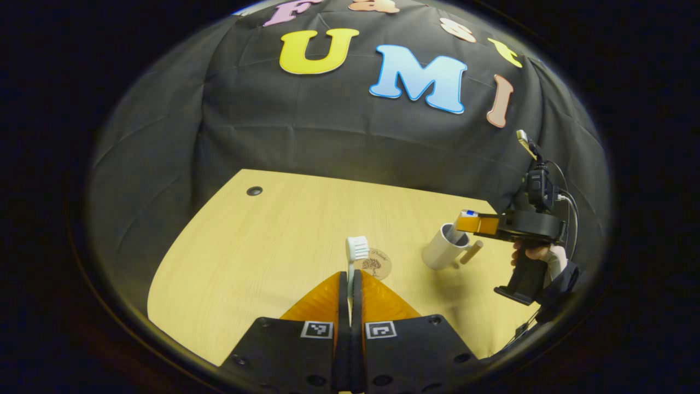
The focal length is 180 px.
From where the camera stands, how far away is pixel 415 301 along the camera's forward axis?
1.014ft

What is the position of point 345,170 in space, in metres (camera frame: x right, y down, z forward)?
(-0.015, -0.158, 0.762)

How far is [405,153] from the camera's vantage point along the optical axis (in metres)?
0.709

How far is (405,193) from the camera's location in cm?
69.5

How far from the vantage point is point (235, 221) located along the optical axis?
1.407 ft

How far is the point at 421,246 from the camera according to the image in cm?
45.6

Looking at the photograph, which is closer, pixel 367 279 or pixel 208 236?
pixel 367 279

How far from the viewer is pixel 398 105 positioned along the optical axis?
1.971ft

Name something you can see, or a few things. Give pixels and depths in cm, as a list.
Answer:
- wooden handle (472, 253): 34.6 cm
- black cloth wall (328, 142): 69.6 cm
- tree drawing (376, 265): 38.3 cm

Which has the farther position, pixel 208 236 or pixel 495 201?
pixel 495 201

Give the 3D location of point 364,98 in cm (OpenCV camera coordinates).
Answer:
(6.2, -47.4, 59.2)

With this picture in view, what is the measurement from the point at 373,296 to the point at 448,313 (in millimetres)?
350

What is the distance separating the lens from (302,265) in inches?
14.14

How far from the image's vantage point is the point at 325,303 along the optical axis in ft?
0.297

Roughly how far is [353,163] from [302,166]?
22.6 centimetres

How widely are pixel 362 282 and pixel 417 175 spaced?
29.09 inches

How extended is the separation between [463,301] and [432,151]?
67.6 cm

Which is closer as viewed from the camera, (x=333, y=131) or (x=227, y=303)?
(x=227, y=303)
